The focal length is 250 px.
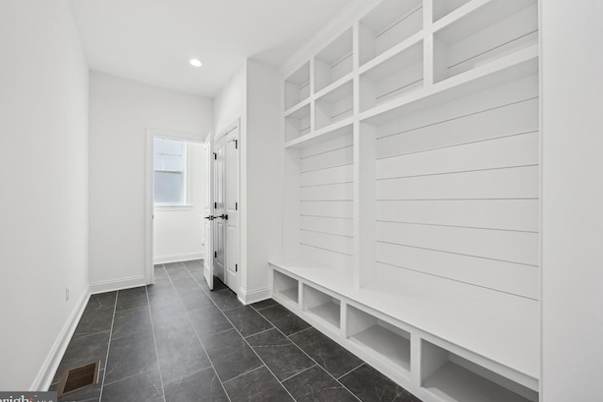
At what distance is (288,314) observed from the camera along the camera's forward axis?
2598 mm

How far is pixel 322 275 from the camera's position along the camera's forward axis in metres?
2.40

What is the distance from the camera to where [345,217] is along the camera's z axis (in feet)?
8.27

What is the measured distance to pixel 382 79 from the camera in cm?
213

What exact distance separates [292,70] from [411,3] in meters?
1.41

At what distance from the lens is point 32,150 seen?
1528mm

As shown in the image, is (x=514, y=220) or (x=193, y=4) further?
(x=193, y=4)

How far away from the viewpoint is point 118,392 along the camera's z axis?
1.55 metres

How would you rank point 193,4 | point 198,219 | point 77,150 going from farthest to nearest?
point 198,219 → point 77,150 → point 193,4

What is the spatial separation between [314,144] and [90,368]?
2729mm

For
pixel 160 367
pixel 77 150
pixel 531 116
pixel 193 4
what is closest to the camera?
pixel 531 116

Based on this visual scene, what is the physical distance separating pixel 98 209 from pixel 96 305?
1.20 m

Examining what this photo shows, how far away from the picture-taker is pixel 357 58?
2.06 meters

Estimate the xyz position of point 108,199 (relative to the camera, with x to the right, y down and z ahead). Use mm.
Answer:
(-2575, -24, 3347)

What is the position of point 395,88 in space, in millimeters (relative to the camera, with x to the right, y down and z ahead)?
(768, -914, 2040)

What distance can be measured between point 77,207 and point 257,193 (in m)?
1.84

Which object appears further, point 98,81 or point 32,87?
point 98,81

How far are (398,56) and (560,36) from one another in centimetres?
103

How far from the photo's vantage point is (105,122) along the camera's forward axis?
3.35m

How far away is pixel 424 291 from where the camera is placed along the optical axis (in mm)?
1835

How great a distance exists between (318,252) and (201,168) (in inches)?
143

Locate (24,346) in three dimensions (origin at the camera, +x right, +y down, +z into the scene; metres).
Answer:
(-1.51, 0.79, 1.36)

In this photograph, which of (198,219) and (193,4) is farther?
(198,219)
